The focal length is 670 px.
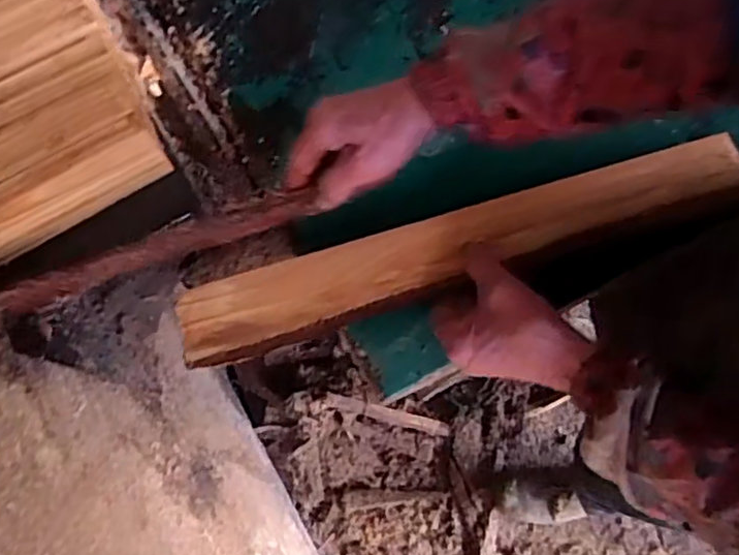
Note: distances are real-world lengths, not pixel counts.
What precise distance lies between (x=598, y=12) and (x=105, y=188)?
1.262 feet

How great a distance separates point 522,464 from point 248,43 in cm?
95.7

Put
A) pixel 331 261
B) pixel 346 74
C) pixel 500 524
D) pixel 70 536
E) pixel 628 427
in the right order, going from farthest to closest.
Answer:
pixel 500 524 → pixel 346 74 → pixel 331 261 → pixel 628 427 → pixel 70 536

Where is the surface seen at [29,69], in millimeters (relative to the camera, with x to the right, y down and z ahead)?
(-268, -163, 515)

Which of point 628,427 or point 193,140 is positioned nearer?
point 628,427

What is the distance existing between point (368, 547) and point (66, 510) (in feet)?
3.035

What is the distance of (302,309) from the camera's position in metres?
0.537

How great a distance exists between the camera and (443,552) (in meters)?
1.243

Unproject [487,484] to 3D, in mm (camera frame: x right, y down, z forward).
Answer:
(223, 390, 1275)

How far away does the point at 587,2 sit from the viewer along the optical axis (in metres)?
0.427

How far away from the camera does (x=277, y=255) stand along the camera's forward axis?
0.649 meters

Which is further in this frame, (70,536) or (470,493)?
(470,493)

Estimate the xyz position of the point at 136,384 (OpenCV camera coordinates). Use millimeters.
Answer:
(-228, 105, 647)

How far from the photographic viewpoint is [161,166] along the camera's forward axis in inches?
21.61

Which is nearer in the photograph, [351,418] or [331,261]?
[331,261]

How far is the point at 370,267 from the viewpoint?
548mm

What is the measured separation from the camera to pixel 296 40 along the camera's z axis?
0.620 m

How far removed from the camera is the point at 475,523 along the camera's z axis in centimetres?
125.5

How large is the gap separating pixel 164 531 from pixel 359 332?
8.73 inches

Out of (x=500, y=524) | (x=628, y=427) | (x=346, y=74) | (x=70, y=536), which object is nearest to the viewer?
(x=70, y=536)

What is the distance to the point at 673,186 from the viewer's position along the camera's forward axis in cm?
55.2

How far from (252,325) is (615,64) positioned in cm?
32.2

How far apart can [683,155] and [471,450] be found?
2.792 ft
